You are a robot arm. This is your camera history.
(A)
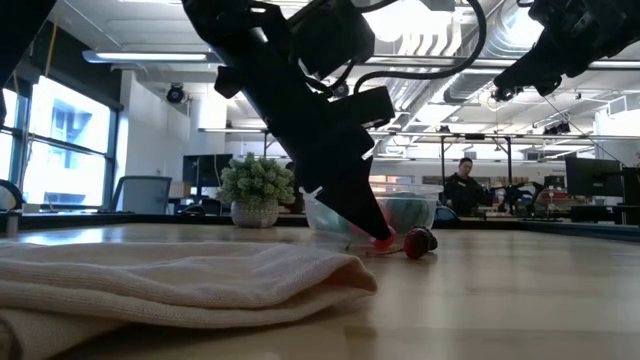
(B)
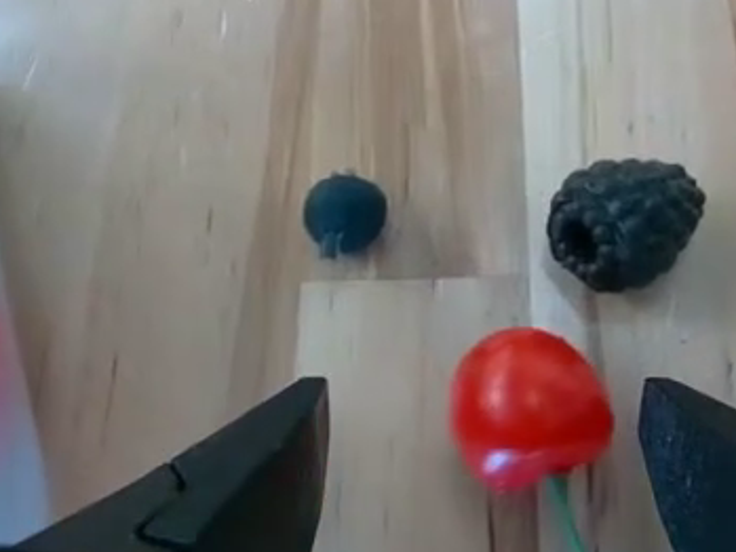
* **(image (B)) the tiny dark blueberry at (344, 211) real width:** 1.5 centimetres
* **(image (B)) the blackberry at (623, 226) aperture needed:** 2.5 centimetres
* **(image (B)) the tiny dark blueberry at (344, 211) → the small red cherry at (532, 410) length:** 4.9 centimetres
